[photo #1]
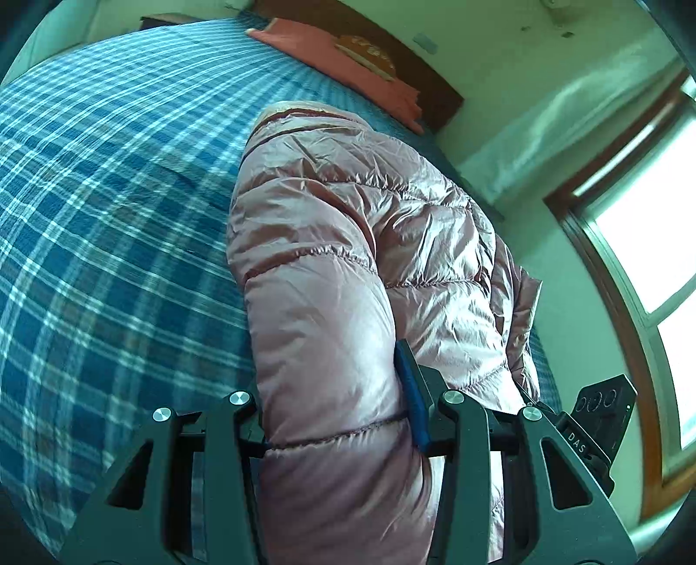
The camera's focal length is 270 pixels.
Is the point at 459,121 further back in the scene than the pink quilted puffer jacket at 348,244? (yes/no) yes
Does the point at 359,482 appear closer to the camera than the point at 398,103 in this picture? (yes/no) yes
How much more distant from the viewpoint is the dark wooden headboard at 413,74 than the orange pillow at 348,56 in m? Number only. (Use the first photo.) 0.319
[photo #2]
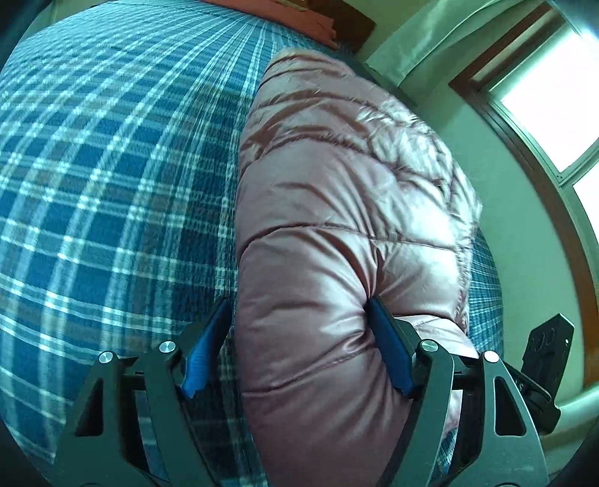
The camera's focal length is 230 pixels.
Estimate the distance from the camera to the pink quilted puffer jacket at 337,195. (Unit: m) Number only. 0.114
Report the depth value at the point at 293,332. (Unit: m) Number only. 0.087
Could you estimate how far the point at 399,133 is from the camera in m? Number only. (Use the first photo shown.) 1.017
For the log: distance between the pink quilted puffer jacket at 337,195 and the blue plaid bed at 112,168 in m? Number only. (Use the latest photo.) 0.160
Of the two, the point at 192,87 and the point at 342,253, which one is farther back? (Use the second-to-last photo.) point at 192,87
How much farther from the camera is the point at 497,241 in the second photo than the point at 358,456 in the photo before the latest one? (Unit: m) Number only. 0.520
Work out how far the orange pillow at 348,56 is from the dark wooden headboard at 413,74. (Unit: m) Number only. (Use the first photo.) 0.566
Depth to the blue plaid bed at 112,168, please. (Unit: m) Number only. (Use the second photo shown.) 0.121
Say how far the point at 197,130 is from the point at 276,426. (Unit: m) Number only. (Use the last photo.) 0.227
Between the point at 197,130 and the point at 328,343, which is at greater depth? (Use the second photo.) point at 197,130
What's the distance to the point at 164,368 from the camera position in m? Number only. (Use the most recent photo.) 0.061
